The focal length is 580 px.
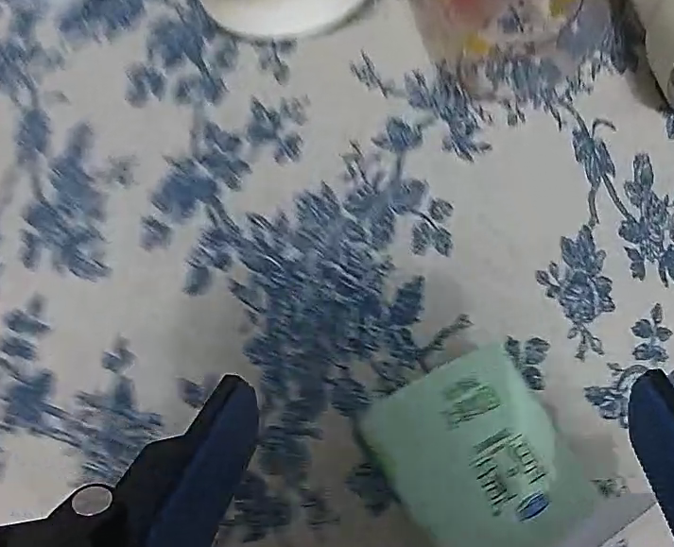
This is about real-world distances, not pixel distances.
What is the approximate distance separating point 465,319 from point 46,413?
15.0cm

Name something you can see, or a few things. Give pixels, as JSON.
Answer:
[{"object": "green plastic cup", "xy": [484, 459]}]

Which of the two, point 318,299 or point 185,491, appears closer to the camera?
point 185,491

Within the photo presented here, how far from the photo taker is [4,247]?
195 mm

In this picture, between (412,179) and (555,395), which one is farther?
(412,179)

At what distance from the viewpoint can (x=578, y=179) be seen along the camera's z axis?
21.8 cm

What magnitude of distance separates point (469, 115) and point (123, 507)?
0.195 m

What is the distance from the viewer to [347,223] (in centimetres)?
20.6

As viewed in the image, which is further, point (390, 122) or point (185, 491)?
point (390, 122)

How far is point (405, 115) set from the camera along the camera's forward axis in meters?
0.222

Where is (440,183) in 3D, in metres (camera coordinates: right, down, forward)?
(0.038, -0.034, 0.213)

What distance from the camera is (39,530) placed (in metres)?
0.074

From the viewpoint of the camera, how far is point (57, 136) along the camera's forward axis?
0.210 meters

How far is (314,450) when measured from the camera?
18.1cm

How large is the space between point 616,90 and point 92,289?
0.772ft

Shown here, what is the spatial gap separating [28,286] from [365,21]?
17.5 cm

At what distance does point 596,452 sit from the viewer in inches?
7.25

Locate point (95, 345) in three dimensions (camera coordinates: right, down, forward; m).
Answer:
(-0.084, 0.025, 0.187)
